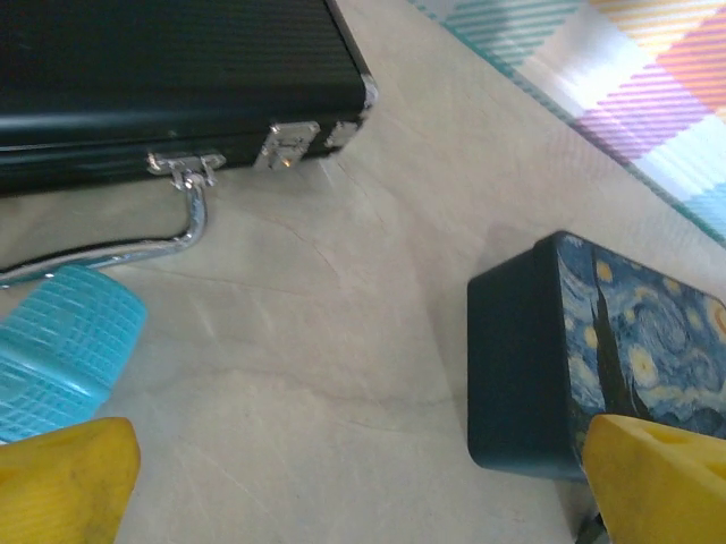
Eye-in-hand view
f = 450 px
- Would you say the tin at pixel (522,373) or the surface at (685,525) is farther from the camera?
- the tin at pixel (522,373)
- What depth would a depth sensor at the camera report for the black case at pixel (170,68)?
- ~181 mm
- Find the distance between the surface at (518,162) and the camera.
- ~386 mm
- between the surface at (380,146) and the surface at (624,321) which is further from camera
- the surface at (380,146)
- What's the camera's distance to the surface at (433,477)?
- ~243 mm
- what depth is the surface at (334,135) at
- ~246 mm
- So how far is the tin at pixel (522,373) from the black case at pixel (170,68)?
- ~222 mm
